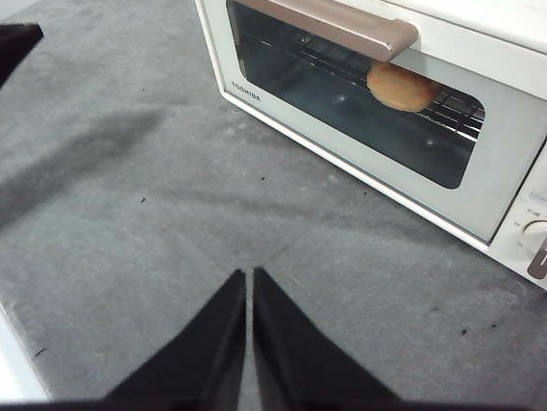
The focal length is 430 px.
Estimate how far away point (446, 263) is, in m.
0.347
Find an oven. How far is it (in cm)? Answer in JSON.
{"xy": [426, 105], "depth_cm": 29.5}
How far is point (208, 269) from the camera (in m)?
0.378
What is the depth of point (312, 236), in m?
0.382
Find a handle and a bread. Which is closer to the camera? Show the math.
Handle: at (379, 38), depth ≈ 23.2 cm
Bread: at (394, 92), depth ≈ 31.1 cm
Compare the depths: 23.2 < 31.1
Answer: handle
